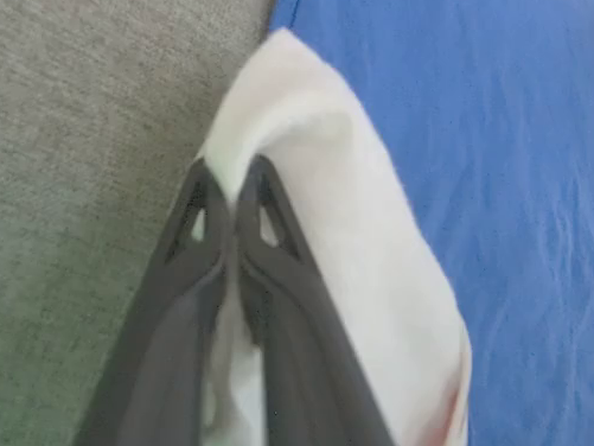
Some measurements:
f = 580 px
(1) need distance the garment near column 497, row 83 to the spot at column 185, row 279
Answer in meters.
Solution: 0.182 m
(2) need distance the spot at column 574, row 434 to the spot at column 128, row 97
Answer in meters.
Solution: 0.214 m
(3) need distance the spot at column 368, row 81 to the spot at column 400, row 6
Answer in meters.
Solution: 0.035 m
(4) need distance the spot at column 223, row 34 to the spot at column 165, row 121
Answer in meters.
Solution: 0.027 m
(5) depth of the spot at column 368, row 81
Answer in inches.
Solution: 6.3 in
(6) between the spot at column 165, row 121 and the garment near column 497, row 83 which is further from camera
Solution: The garment near column 497, row 83
